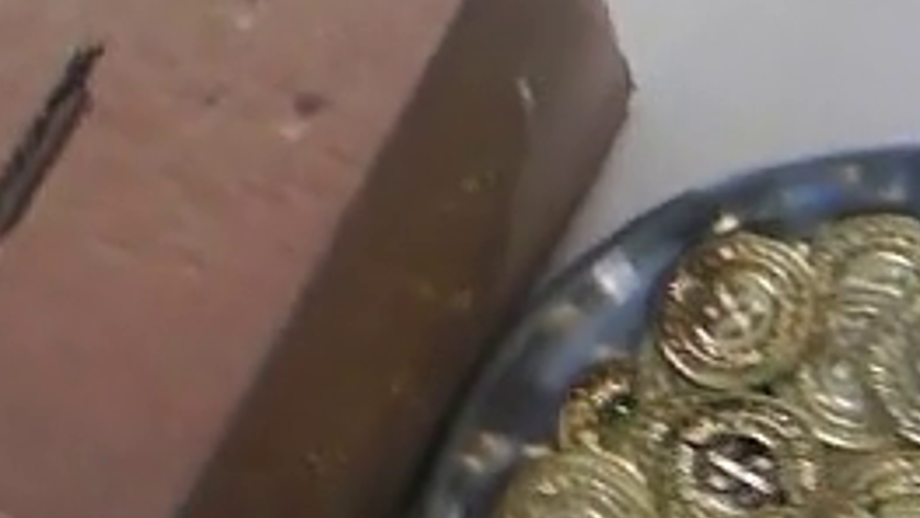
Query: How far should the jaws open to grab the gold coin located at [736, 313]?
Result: roughly 3.1 centimetres
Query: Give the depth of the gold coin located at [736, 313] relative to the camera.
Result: roughly 36.9 centimetres
